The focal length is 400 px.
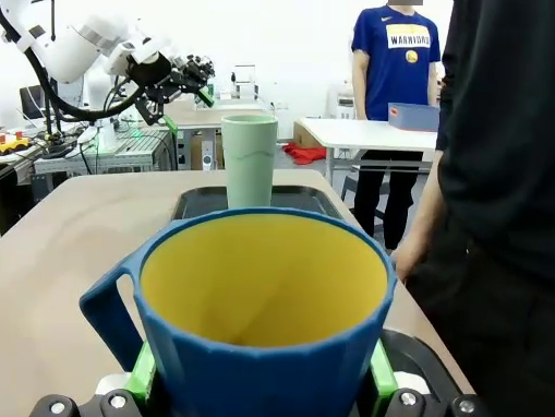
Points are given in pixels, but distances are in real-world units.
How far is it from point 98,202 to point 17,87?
378.8cm

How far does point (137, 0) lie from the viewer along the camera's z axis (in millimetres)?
3509

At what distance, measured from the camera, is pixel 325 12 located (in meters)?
4.169

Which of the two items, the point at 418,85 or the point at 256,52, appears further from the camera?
the point at 256,52

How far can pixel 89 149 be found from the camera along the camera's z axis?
1.654m

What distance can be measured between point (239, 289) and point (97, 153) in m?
1.706

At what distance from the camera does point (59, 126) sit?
6.487ft

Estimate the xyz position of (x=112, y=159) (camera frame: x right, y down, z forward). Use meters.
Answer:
(-0.731, -0.223, 1.643)

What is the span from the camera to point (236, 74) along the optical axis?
4.070 m

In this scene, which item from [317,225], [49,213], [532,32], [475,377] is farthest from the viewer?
[49,213]

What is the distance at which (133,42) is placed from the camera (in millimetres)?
686

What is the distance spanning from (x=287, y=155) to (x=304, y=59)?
1151 millimetres

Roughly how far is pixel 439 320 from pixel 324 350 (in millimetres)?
418

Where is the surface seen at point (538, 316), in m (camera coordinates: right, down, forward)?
(0.249, 0.098, 0.306)

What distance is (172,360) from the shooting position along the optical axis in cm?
8.6

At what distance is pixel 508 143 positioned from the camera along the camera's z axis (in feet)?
1.106

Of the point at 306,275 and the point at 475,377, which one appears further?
the point at 475,377

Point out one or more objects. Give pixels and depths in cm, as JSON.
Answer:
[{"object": "mug", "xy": [267, 333], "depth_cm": 15.2}]
